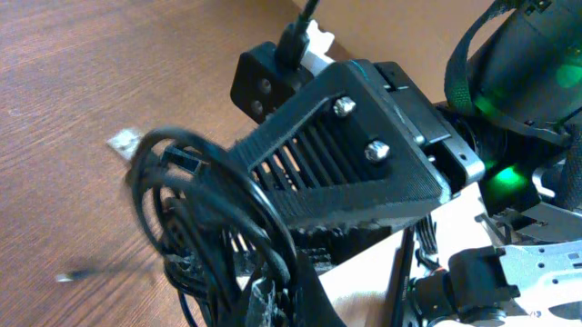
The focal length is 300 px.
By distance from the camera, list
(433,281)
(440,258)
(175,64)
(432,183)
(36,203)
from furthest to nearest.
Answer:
(440,258) > (175,64) > (433,281) > (36,203) > (432,183)

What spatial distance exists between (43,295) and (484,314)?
46.6 centimetres

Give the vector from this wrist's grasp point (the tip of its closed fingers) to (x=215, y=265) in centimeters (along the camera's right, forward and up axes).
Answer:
(-2.5, 0.5, -0.1)

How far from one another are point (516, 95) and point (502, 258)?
0.290 m

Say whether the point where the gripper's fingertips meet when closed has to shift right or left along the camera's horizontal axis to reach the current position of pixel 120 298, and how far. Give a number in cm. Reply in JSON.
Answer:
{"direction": "left", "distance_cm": 16.6}

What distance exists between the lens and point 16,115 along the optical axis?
1.040ft

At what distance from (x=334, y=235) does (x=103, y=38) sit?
1.498 feet

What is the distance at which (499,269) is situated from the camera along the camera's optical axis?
34.7 cm

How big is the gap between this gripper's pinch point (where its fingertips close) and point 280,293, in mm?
24

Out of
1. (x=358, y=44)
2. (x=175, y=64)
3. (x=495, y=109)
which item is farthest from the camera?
(x=358, y=44)

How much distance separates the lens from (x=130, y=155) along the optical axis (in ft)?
1.180

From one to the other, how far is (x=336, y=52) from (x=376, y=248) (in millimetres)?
532

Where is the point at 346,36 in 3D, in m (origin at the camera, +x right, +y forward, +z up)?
(0.149, 0.809, 0.350)

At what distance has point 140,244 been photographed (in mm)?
317

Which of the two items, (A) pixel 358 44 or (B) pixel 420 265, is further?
(A) pixel 358 44

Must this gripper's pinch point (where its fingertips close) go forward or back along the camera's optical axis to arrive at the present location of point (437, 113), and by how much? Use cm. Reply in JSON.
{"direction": "forward", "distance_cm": 2.5}

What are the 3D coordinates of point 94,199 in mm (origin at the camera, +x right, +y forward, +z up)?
(-213, 316, -38)

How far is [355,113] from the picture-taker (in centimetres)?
10.8

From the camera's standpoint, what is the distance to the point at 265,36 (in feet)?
2.125

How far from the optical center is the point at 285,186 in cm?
9.9

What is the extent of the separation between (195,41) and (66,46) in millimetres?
196

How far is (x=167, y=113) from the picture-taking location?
0.419 m

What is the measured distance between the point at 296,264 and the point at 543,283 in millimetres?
372

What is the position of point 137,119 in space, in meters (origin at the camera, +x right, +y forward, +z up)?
(-0.204, 0.390, 0.059)

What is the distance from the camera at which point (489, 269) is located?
0.355 metres

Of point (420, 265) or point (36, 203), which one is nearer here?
point (36, 203)

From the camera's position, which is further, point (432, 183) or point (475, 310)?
point (475, 310)
